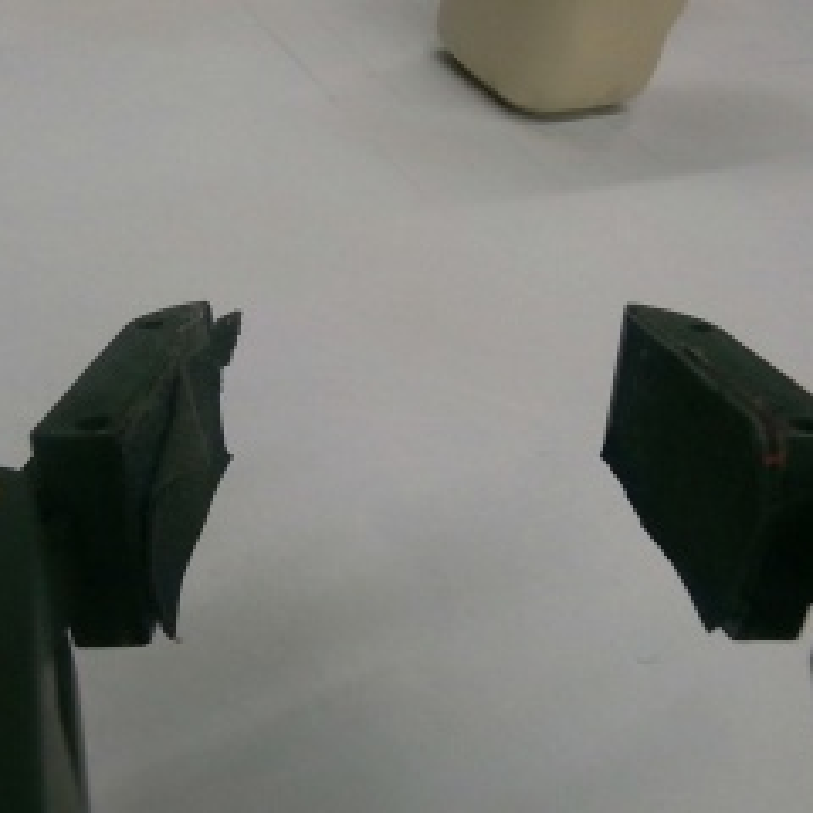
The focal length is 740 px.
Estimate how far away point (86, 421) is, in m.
0.078
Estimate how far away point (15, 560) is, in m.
0.065
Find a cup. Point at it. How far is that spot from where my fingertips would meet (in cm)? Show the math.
Where the fingertips would meet: at (412, 375), depth ≈ 10.8 cm
Cup: at (560, 52), depth ≈ 28.7 cm
Ahead = object depth - fingertip depth = 28.7 - 10.8 = 17.9 cm
Right of the fingertips ≈ 6.6 cm
Down from the fingertips ≈ -13.5 cm
Total distance = sqrt(ahead^2 + right^2 + down^2) = sqrt(17.9^2 + 6.6^2 + (-13.5)^2) = 23.4 cm
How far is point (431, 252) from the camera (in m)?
0.236
